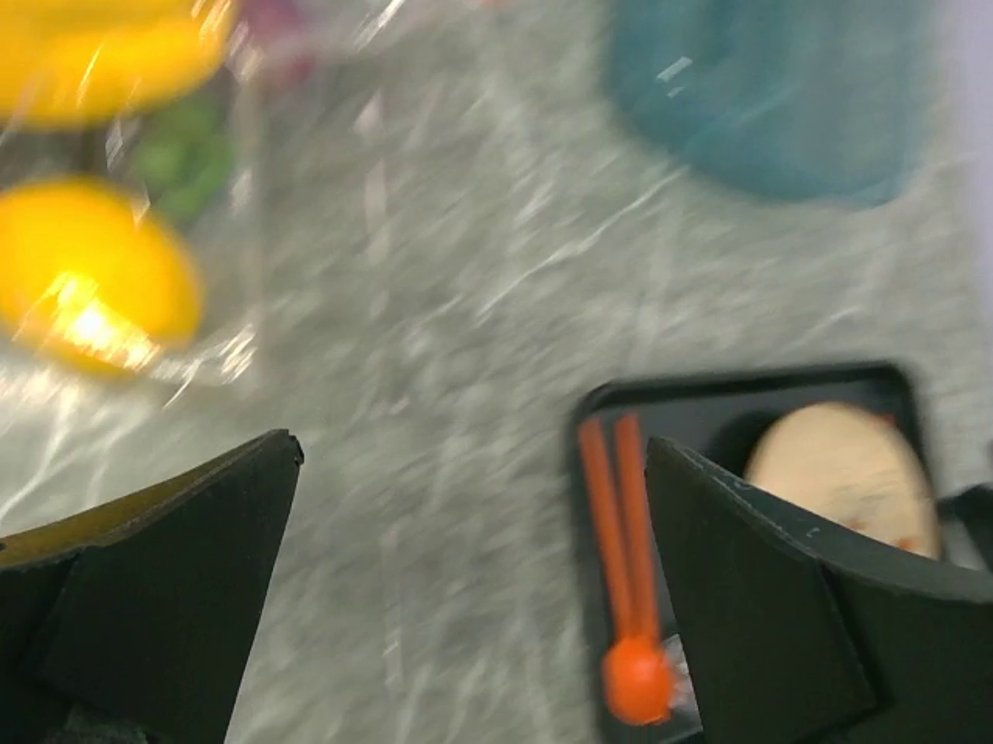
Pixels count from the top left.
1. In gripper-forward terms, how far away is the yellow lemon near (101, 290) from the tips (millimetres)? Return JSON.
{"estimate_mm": 73}
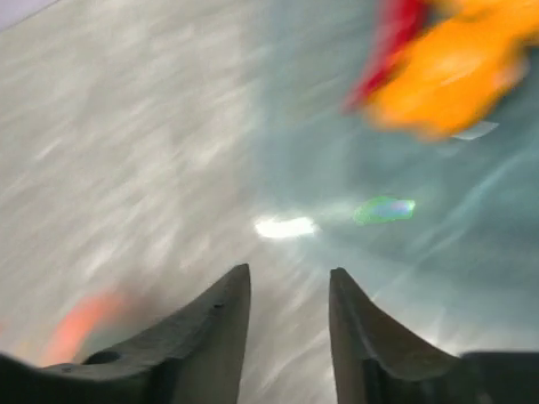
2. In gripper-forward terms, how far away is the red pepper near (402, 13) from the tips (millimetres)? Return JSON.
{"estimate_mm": 217}
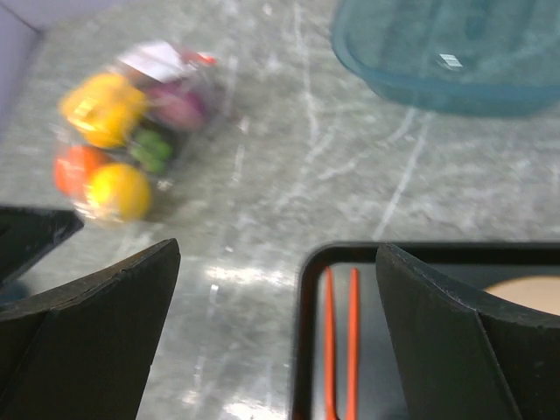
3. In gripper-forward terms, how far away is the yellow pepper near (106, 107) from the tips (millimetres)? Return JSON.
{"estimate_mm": 233}
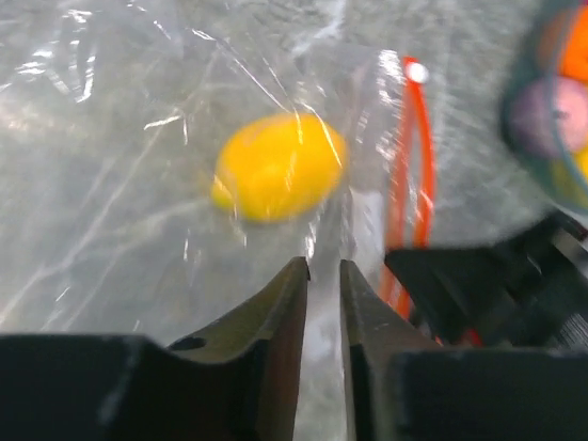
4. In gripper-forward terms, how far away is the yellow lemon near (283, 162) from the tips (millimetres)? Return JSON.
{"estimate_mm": 97}
